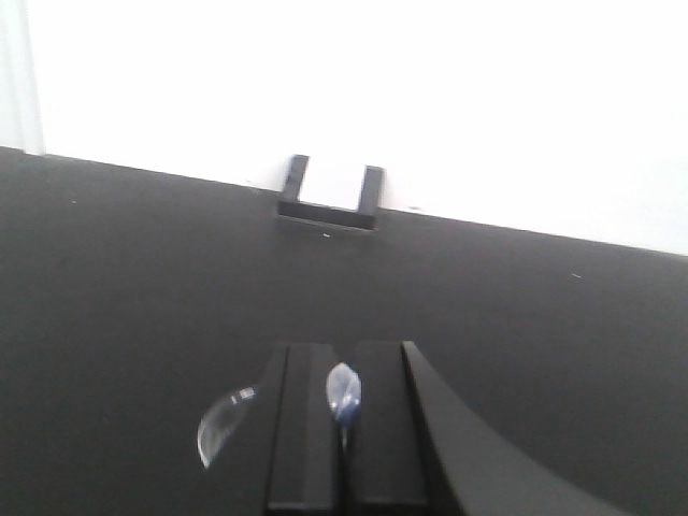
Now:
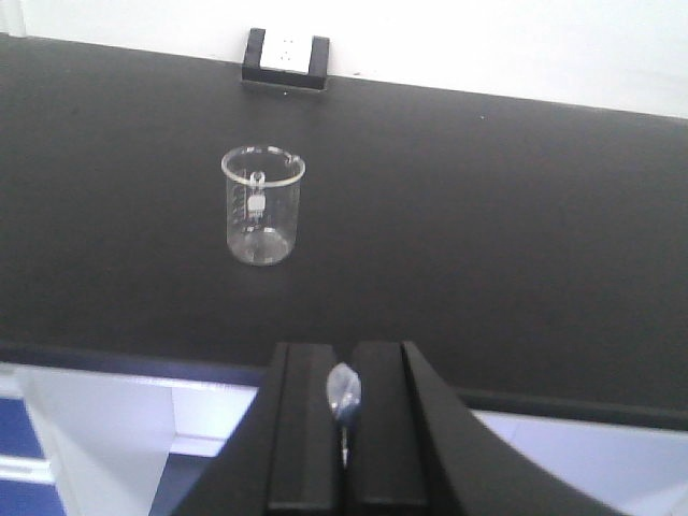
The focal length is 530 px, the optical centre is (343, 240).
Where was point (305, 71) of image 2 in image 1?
[353, 208]
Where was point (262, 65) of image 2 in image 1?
[302, 199]
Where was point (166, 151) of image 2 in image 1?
[158, 331]
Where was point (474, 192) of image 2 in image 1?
[587, 421]
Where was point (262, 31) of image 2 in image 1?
[305, 159]
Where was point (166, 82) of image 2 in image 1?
[185, 218]
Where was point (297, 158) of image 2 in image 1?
hidden
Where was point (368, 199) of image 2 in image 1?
hidden
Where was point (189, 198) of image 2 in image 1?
[169, 427]
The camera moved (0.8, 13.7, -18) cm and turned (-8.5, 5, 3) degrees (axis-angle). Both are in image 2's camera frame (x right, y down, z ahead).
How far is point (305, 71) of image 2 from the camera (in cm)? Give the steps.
Same point in image 1: (353, 208)
Lens distortion: small
Corrected for the turn = (353, 208) rotated by (8.5, -5, -3) degrees = (303, 128)
Disparity in y = 128 - 71 = 57 px
Pixels from centre = 128 - 240 = -112 px
Depth = (focal length * move down - pixels from centre * move ahead) / disparity = (530 * 13.7 - (-112) * (-18)) / 57 = (7261 - 2016) / 57 = 5245 / 57 = 92.0 cm
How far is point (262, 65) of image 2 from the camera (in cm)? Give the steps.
Same point in image 1: (302, 199)
Lens distortion: small
Corrected for the turn = (302, 199) rotated by (8.5, -5, -3) degrees = (249, 121)
Disparity in y = 121 - 65 = 56 px
Pixels from centre = 121 - 240 = -119 px
Depth = (focal length * move down - pixels from centre * move ahead) / disparity = (530 * 13.7 - (-119) * (-18)) / 56 = (7261 - 2142) / 56 = 5119 / 56 = 91.4 cm
